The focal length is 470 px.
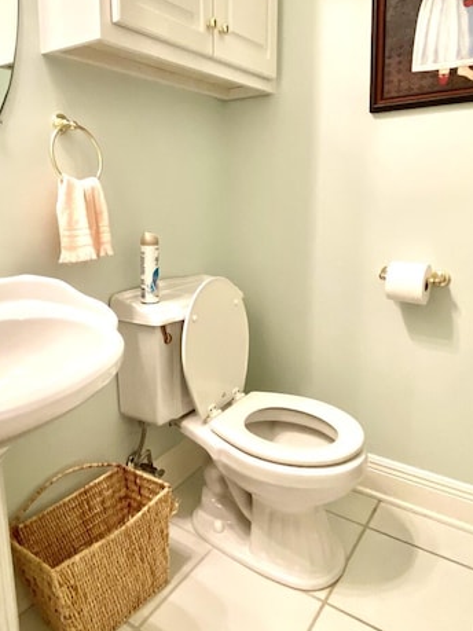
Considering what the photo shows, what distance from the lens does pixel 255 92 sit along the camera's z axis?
164 centimetres

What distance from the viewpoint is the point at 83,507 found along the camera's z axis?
136 cm

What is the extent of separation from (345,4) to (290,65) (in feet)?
0.82

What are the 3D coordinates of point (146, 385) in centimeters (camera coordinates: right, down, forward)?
(-28, 20, 143)

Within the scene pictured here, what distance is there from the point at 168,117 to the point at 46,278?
0.74 m

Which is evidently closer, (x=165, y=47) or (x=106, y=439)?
(x=165, y=47)

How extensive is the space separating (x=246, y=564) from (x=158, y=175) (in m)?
1.22

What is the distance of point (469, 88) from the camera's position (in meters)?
1.36

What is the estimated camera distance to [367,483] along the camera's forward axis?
1836 mm

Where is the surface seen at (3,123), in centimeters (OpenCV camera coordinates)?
(-56, -46, 103)

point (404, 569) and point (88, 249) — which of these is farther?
point (404, 569)

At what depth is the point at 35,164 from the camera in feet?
3.65

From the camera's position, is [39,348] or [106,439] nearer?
[39,348]

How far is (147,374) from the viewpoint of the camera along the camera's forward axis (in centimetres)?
141

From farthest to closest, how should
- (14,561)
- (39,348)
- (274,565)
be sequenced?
(274,565) → (14,561) → (39,348)

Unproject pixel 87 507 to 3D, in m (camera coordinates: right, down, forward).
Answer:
(-0.43, 0.53, 1.37)

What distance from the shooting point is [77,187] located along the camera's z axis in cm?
112

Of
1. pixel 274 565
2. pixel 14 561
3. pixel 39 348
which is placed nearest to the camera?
pixel 39 348

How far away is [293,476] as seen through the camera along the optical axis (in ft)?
4.13

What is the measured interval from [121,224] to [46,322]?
1.71 ft

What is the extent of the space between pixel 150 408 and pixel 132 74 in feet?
3.28

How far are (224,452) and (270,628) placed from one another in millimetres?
424

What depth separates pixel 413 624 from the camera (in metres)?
1.35
